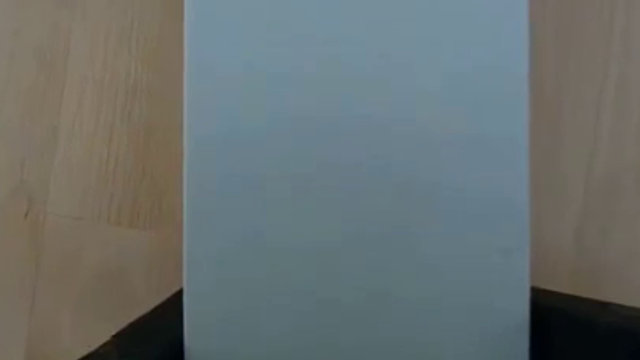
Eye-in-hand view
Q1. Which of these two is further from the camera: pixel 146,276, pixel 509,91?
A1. I'd go with pixel 146,276.

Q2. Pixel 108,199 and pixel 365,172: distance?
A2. Roughly 0.079 meters.

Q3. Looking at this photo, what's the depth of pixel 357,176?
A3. 0.070 meters.

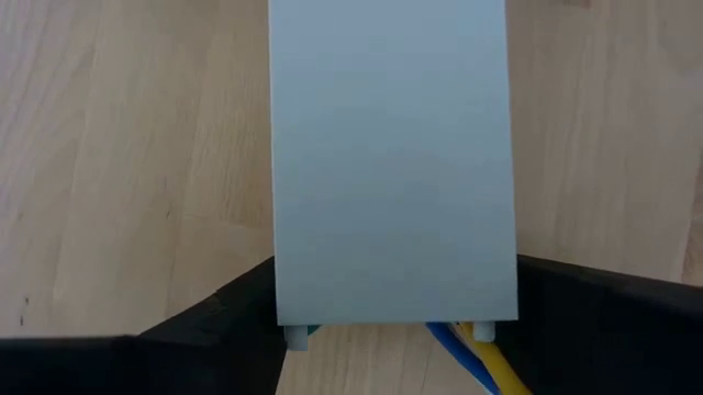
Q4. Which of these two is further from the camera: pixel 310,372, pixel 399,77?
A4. I'd go with pixel 310,372.

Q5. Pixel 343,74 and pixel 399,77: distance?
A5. Roughly 0.011 meters.

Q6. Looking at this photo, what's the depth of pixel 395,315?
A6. 0.073 meters.

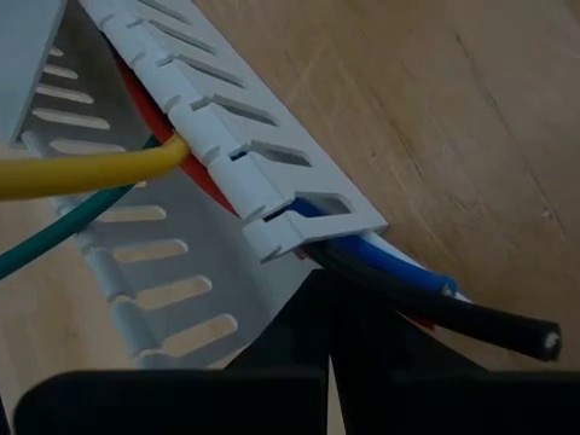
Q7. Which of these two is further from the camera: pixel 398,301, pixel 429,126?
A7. I'd go with pixel 429,126.

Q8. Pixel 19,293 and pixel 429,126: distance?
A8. Roughly 0.261 meters.

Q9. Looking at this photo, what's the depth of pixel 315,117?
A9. 0.120 meters.

